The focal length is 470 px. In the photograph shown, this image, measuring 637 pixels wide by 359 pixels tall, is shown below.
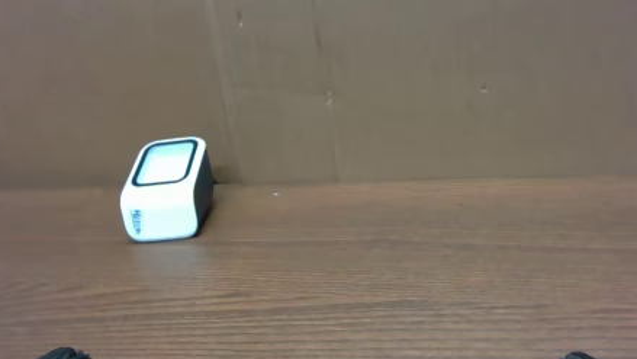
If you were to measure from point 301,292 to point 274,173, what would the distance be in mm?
284

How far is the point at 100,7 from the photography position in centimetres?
65.4

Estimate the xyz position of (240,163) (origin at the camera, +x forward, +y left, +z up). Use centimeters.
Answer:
(69.3, 11.3, 2.3)

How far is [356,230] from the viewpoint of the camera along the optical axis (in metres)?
0.520

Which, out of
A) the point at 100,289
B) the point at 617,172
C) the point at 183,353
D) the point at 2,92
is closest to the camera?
the point at 183,353

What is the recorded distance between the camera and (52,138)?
77.8 cm

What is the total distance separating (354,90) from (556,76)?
0.771ft

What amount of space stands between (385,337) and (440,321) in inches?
1.83

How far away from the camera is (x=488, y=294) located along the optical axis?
1.272 ft

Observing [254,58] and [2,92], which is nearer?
[254,58]

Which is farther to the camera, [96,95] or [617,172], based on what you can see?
[96,95]

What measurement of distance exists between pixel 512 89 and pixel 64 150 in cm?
68.6

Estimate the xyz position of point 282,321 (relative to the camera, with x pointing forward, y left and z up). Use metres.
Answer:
(0.394, 0.030, -0.120)

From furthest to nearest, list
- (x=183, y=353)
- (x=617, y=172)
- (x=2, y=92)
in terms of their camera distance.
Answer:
(x=2, y=92)
(x=617, y=172)
(x=183, y=353)

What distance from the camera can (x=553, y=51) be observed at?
521mm

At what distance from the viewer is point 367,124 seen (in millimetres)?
616

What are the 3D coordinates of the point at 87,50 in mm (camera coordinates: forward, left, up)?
(688, 329, 184)

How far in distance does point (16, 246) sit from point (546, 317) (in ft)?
2.031

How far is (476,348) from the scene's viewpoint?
0.334 meters

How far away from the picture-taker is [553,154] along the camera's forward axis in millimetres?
566

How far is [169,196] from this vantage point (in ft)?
1.781

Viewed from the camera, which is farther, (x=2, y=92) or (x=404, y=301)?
(x=2, y=92)

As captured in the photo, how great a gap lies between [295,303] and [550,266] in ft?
0.757
